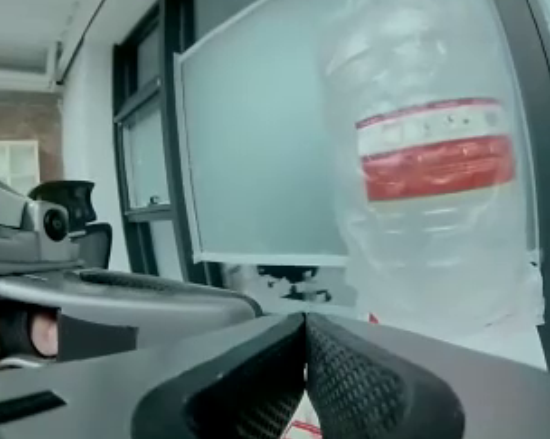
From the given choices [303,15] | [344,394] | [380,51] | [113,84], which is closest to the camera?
[344,394]

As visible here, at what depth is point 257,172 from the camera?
1232 millimetres

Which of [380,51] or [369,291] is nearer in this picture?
[380,51]

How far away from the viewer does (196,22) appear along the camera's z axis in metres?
1.435

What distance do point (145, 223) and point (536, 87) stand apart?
248.1 centimetres

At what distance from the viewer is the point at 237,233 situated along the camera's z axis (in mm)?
1396

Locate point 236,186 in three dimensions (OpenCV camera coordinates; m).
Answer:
(-0.194, -0.158, 1.342)

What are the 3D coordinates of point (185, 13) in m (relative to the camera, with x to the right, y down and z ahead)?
(-0.625, -1.320, 1.468)

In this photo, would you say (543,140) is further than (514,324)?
Yes

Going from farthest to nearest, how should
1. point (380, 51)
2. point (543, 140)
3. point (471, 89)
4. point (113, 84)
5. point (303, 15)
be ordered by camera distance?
point (113, 84) → point (303, 15) → point (543, 140) → point (380, 51) → point (471, 89)

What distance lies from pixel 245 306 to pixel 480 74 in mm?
319

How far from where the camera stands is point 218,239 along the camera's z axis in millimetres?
1505

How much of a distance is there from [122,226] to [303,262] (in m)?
1.760

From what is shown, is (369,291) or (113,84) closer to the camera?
(369,291)

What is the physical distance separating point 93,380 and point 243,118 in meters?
1.281

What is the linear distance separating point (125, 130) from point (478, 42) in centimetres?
248.1

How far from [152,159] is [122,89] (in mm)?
912

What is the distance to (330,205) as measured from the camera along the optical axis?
1.029m

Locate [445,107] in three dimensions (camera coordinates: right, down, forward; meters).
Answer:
(0.176, -0.114, 0.234)

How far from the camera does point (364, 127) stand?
0.981ft

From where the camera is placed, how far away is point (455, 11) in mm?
211

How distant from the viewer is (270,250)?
1.272m

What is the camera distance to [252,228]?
4.327 feet
